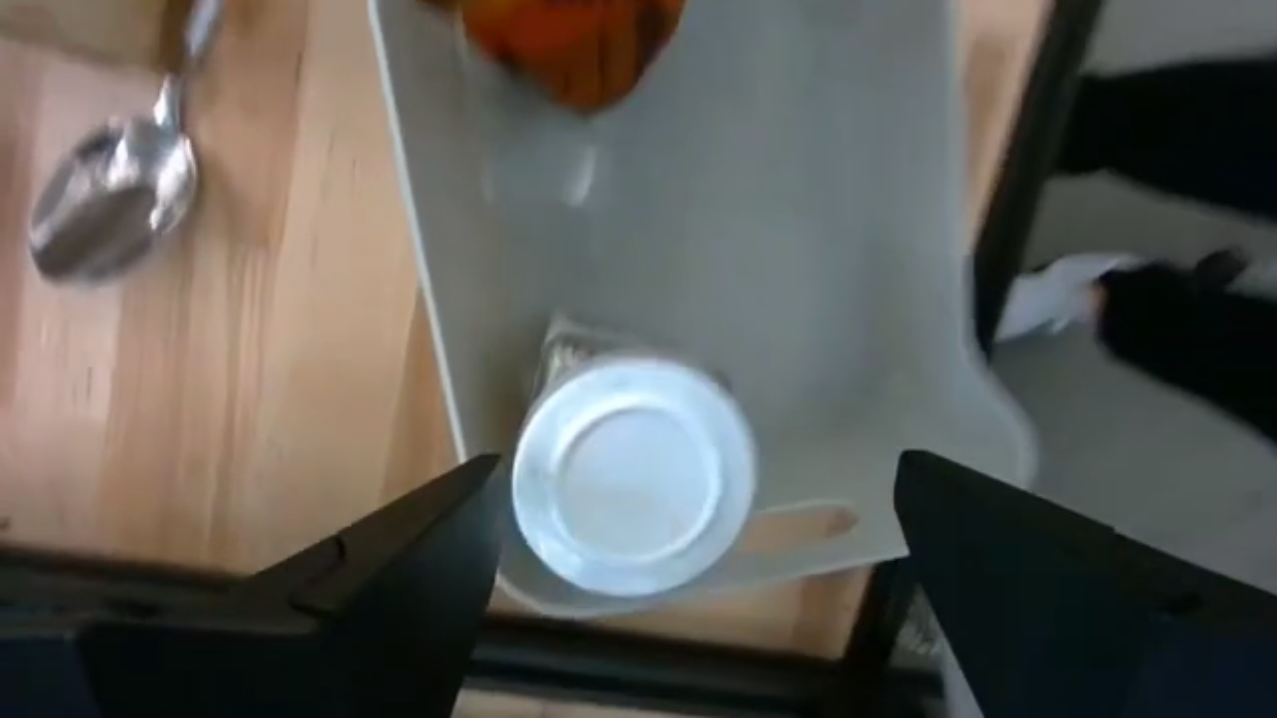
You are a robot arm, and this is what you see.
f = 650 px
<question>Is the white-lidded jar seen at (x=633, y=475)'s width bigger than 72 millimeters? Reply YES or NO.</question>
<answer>NO</answer>
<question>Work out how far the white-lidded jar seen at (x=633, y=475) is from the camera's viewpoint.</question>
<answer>Close to 103 millimeters.</answer>
